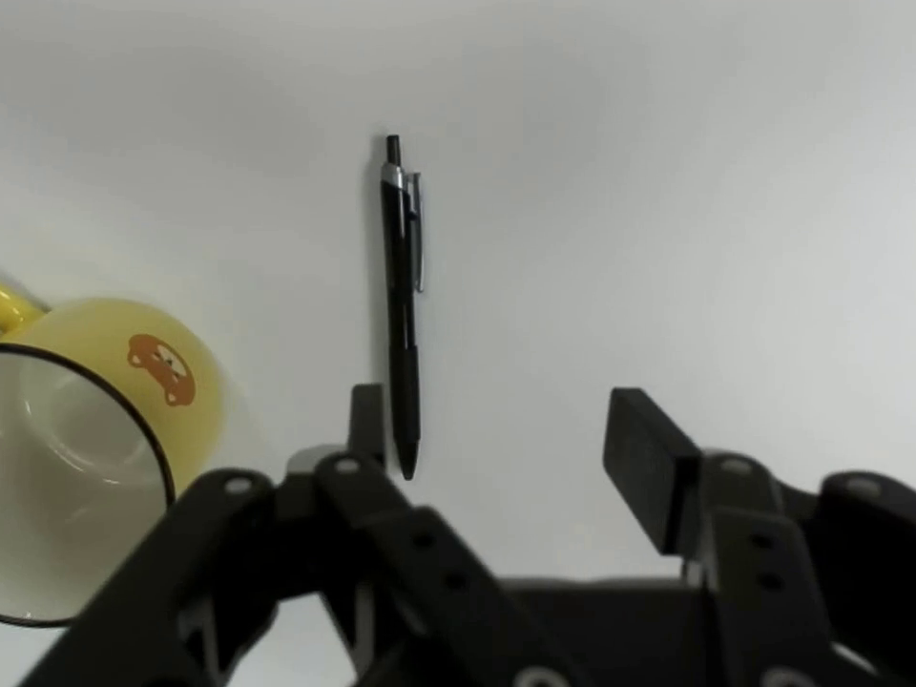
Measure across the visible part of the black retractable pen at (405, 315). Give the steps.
Real size ~ 13.9 cm
Endpoints: (398, 135), (412, 477)
Size in the image = sqrt((412 - 398)**2 + (477 - 135)**2) = 342 px
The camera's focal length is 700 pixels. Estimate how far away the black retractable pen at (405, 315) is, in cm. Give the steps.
Depth = focal length * real size / size in the image = 700 * 13.9 / 342 = 28.5 cm
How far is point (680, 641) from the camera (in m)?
0.086
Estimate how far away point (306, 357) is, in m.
0.287
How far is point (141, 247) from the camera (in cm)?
27.6
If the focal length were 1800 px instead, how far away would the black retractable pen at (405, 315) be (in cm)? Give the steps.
Depth = focal length * real size / size in the image = 1800 * 13.9 / 342 = 73.2 cm
